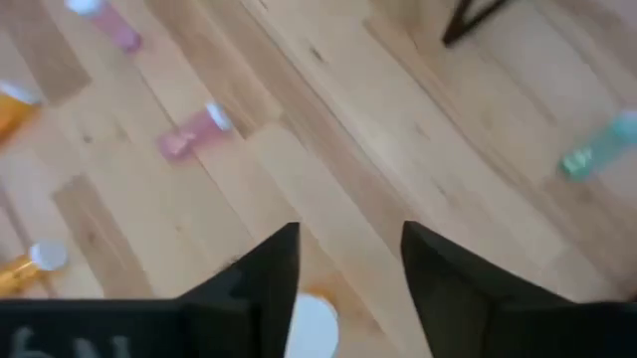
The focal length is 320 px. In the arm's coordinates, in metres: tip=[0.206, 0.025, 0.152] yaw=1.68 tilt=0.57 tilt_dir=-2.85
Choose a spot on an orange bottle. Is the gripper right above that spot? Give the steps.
Orange bottle: at (314, 320)
Spot straight below the gripper: (357, 241)
Error right in the image ~ -0.028 m
Error up in the image ~ -0.051 m
Image right, in the arm's axes = (cos(yaw), sin(yaw)) = (cos(1.68), sin(1.68)) = (-0.109, 0.994)
Image up, in the arm's axes = (-sin(yaw), cos(yaw)) = (-0.994, -0.109)
Move = error right * image right + error up * image up = -0.028 * (-0.109, 0.994) + (-0.051) * (-0.994, -0.109) = (0.054, -0.022) m
Target = tip + move = (0.206, 0.025) + (0.054, -0.022) = (0.260, 0.003) m
Length of the move = sqrt(0.054**2 + (-0.022)**2) = 0.058 m
Lined up (within 0.02 m)? 0.058 >= 0.02, so no
